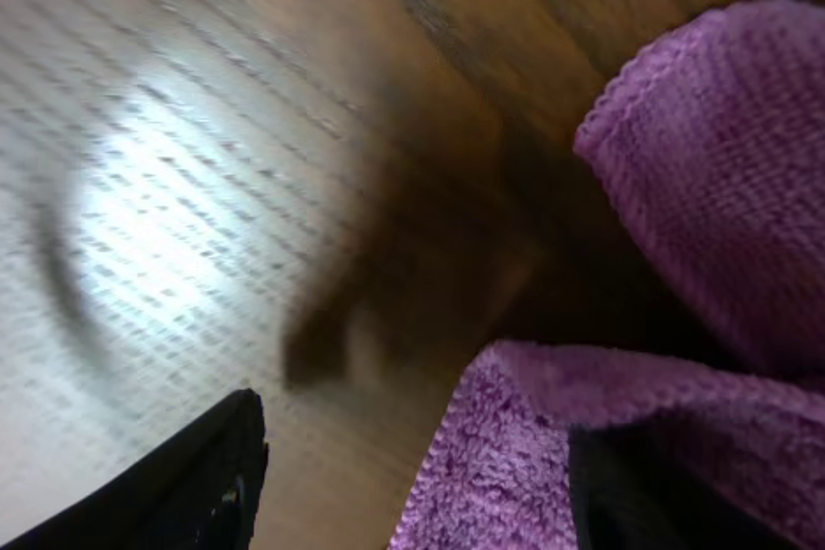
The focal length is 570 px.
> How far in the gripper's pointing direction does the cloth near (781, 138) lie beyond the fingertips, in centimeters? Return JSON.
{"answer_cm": 0.7}
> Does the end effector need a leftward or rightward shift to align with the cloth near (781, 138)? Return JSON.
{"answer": "right"}
